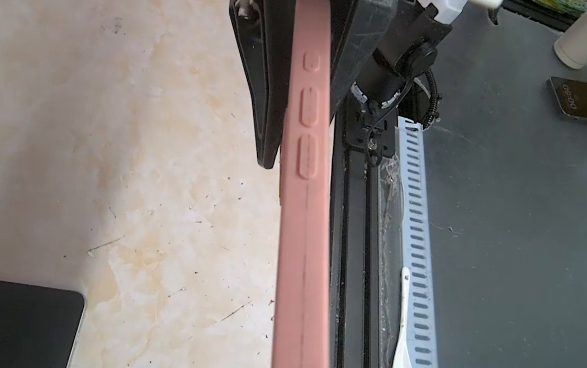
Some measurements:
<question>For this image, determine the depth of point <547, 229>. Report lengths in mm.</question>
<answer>It's roughly 527 mm from the lens.</answer>
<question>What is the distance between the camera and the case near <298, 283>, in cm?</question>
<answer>Around 7.0 cm.</answer>
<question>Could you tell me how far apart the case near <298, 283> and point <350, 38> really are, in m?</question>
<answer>Roughly 0.117 m.</answer>
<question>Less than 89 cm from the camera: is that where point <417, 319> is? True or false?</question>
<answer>true</answer>
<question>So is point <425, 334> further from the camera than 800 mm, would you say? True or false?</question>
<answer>false</answer>
